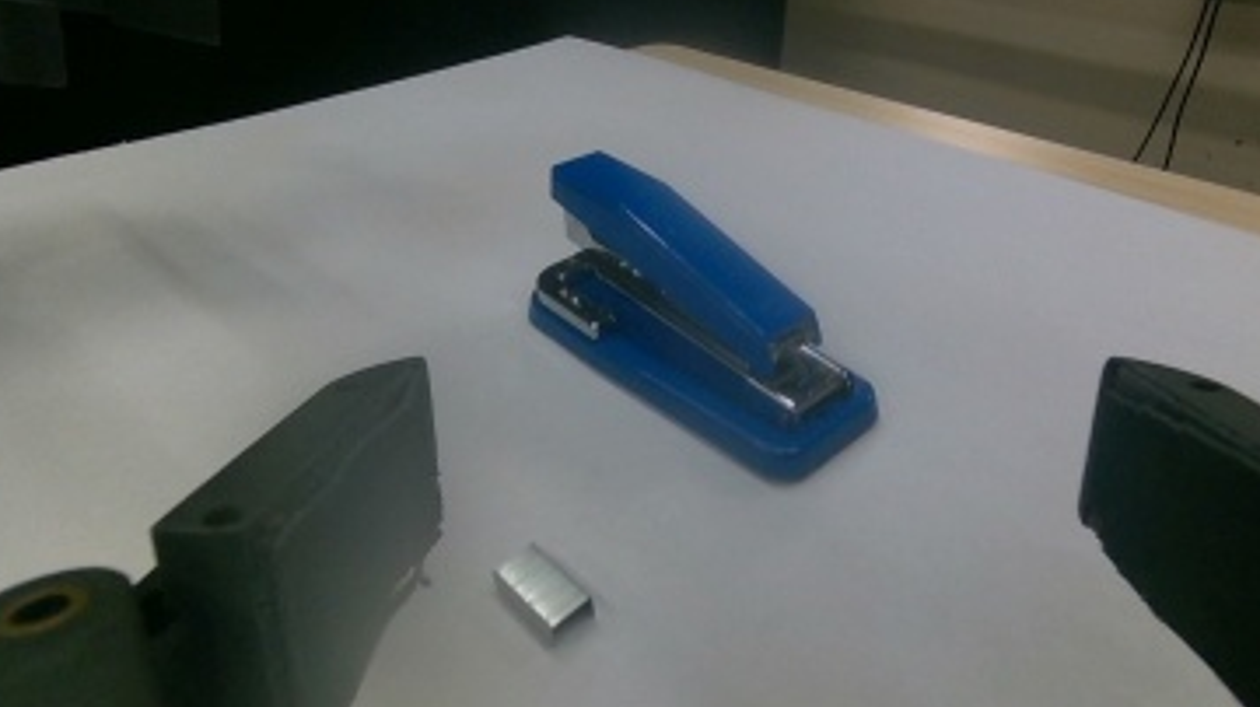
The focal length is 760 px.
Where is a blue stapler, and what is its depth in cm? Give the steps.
Position in the image: (659, 302)
Edges: (646, 397), (741, 254)
Size in the image = sqrt((741 - 646)^2 + (397 - 254)^2) = 172 px
True size: about 5.5 cm
Distance from the camera = focal length * true size / size in the image = 760 * 5.5 / 172 = 24.3 cm
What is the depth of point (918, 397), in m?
0.249
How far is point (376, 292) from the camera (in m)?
0.312
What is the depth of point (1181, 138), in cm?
128.4
